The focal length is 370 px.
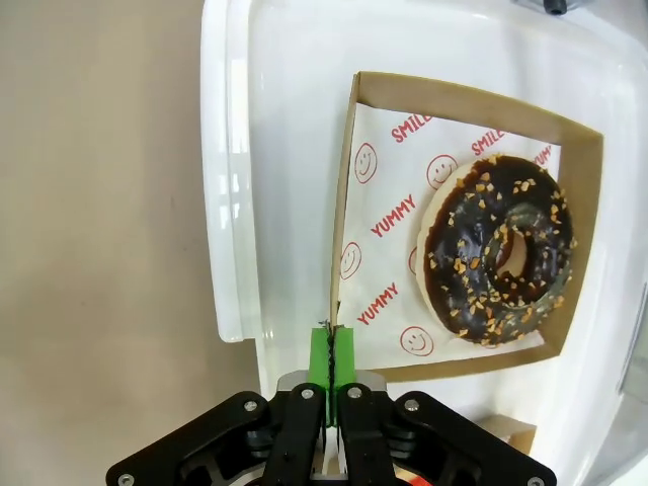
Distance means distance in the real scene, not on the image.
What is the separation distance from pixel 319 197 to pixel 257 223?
0.097 feet

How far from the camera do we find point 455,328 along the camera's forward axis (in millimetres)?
154

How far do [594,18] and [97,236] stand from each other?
0.296 metres

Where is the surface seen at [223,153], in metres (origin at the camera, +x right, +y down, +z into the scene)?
(-0.038, -0.037, 0.132)

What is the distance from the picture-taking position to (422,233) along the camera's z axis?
154mm

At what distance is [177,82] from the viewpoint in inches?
5.73

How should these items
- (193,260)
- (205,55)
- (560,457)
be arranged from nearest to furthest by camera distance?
(205,55)
(193,260)
(560,457)

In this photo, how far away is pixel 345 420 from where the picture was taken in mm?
89

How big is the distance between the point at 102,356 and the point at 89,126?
0.121 metres

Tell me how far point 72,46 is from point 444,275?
0.208 m

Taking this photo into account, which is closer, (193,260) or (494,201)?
(494,201)

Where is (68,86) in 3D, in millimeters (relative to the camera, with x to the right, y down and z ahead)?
(-125, -80, 135)

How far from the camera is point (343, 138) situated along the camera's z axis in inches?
6.17

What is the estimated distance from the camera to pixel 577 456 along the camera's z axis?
0.849 ft

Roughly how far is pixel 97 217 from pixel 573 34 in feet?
0.931

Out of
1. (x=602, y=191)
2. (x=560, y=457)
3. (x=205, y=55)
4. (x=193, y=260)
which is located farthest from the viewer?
(x=560, y=457)

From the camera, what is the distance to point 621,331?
0.732ft

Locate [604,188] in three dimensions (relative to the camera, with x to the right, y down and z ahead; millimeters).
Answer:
(188, -41, 193)

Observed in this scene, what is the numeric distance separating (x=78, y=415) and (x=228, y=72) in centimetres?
21.2

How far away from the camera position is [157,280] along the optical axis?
6.50 inches

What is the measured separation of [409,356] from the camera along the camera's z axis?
17.6 cm

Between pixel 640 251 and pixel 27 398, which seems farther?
pixel 640 251
